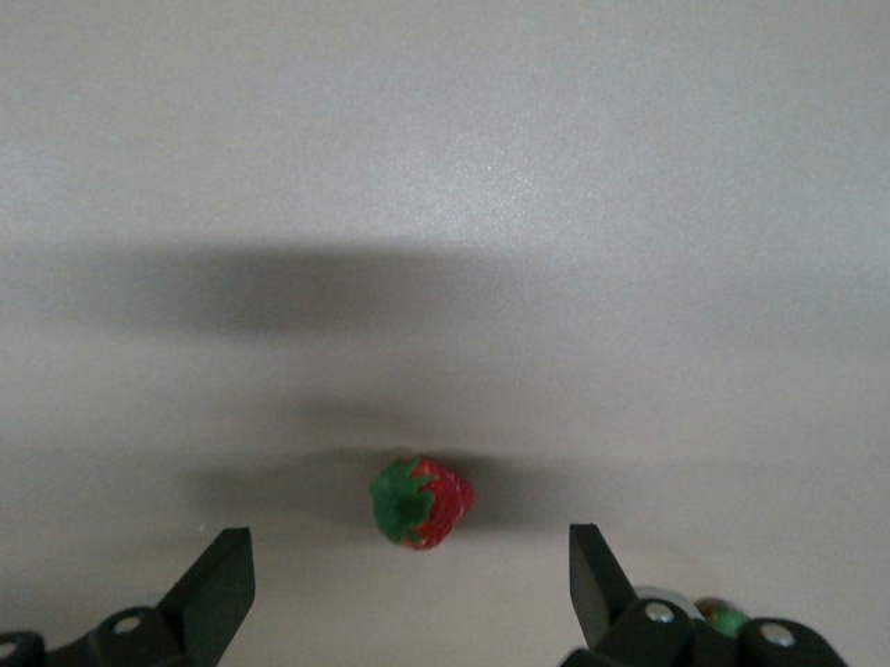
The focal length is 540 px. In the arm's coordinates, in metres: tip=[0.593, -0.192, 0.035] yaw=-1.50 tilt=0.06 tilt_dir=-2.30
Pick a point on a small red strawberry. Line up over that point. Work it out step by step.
Small red strawberry: pixel (419, 496)
Spot straight below the gripper: (413, 497)
Error right in the picture ≈ 0.001 m
Error up in the picture ≈ 0.000 m
Picture right, in the arm's axes = (cos(yaw), sin(yaw)) = (cos(-1.50), sin(-1.50)) = (0.071, -0.997)
Picture up, in the arm's axes = (-sin(yaw), cos(yaw)) = (0.997, 0.071)
Move = error right · picture right + error up · picture up = 0.001 · (0.071, -0.997) + 0.000 · (0.997, 0.071) = (0.000, -0.001) m
New position = tip + move = (0.593, -0.192) + (0.000, -0.001) = (0.593, -0.193) m
Distance to move = √(0.000² + (-0.001)²) = 0.001 m
Lined up to begin with (within 0.02 m)? 0.001 < 0.02, so yes
